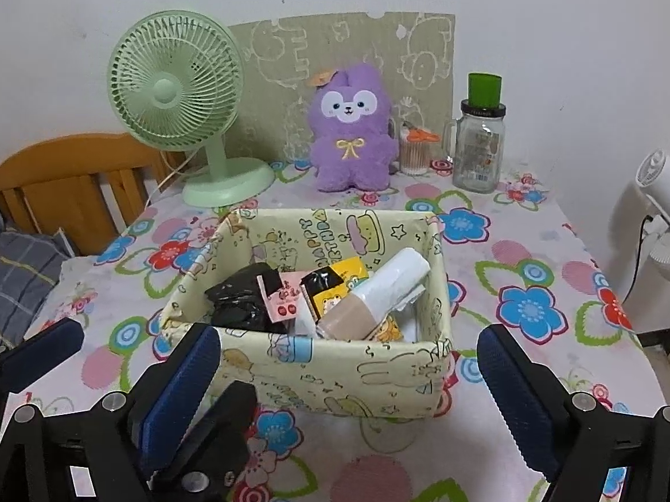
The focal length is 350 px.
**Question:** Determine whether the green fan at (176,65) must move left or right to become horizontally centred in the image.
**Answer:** right

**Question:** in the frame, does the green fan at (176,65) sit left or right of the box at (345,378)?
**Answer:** left

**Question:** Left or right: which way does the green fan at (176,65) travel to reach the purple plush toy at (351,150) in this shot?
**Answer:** right

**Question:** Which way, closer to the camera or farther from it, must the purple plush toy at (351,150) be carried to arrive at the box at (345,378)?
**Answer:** closer

